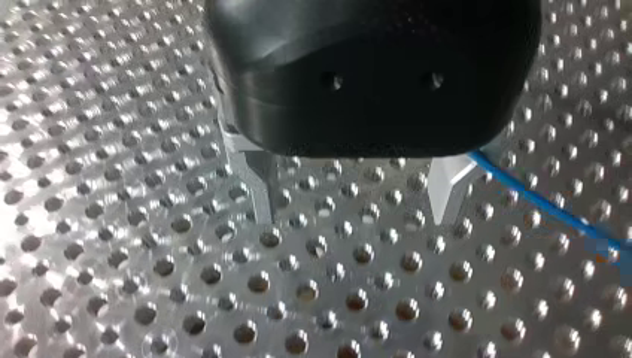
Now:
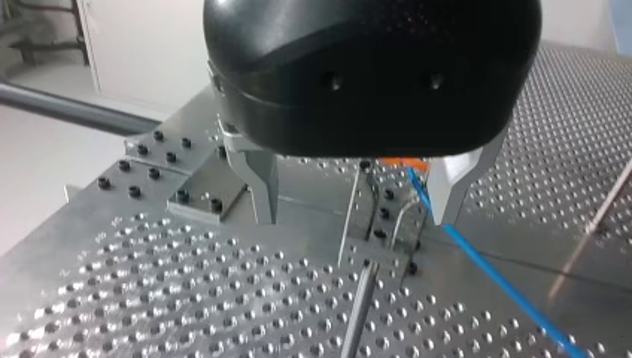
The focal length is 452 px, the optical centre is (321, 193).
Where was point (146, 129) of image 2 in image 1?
out of view
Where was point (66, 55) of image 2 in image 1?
out of view
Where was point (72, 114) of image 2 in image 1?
out of view
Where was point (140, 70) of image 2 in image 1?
out of view
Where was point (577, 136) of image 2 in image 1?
out of view
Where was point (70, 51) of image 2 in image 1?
out of view
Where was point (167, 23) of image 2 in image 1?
out of view
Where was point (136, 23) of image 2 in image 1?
out of view
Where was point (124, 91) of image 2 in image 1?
out of view
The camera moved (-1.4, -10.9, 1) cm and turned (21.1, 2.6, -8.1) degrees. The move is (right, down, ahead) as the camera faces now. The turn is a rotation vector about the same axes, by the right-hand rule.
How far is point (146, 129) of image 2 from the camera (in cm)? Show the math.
Match in image 1: out of view, so can't triangulate
Depth: about 54.0 cm
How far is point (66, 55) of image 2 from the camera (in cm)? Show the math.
Match in image 1: out of view, so can't triangulate
Depth: about 214.2 cm
